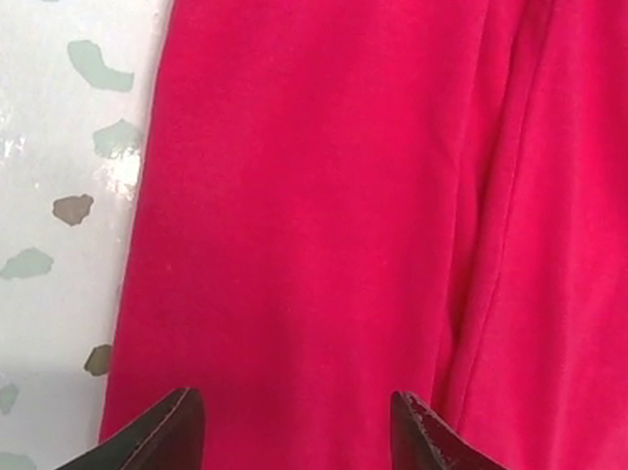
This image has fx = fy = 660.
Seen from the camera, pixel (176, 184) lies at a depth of 0.195 m.
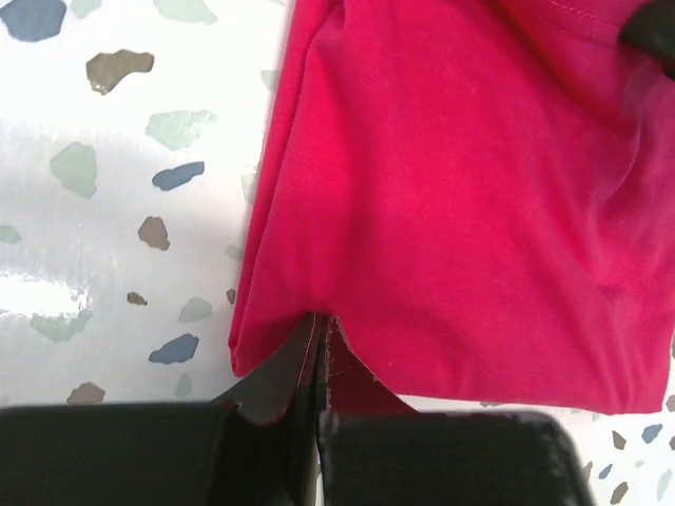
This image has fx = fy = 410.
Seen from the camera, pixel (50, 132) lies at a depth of 0.115 m.
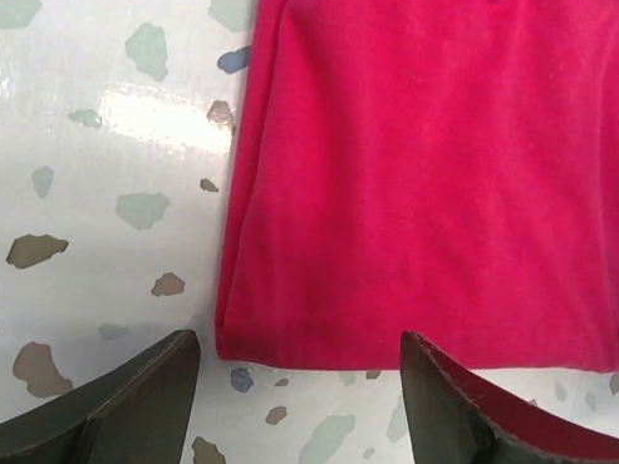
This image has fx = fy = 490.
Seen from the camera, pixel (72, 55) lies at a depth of 0.138 m.
